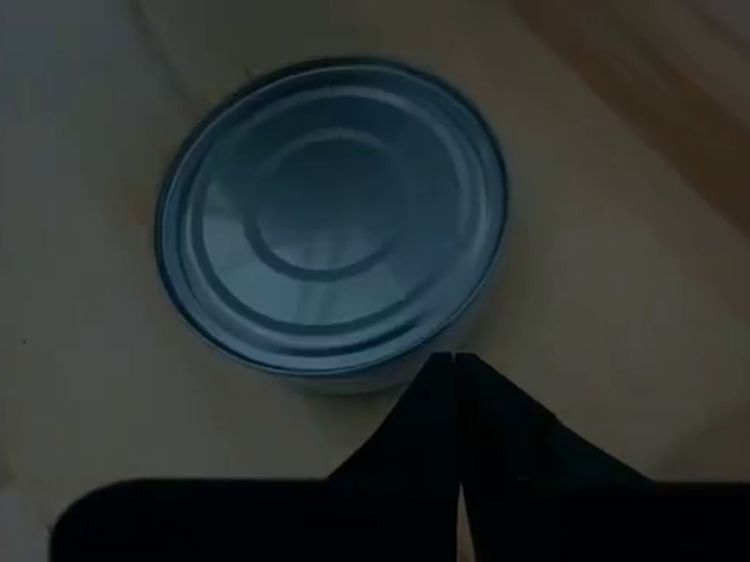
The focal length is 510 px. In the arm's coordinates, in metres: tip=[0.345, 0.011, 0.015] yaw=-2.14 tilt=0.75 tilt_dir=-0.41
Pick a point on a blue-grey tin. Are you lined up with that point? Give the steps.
Blue-grey tin: pixel (330, 220)
Going straight down, the gripper lands at: (463, 389)
Offset right in the image: about -0.029 m
Offset up in the image: about 0.034 m
Image right, in the arm's axes = (cos(yaw), sin(yaw)) = (cos(-2.14), sin(-2.14)) = (-0.539, -0.842)
Image up, in the arm's axes = (-sin(yaw), cos(yaw)) = (0.842, -0.539)
Move = offset right * image right + offset up * image up = -0.029 * (-0.539, -0.842) + 0.034 * (0.842, -0.539) = (0.044, 0.006) m
Target = tip + move = (0.345, 0.011) + (0.044, 0.006) = (0.389, 0.017) m
Distance to move = sqrt(0.044^2 + 0.006^2) = 0.044 m
Lined up (within 0.02 m)? 0.044 >= 0.02, so no
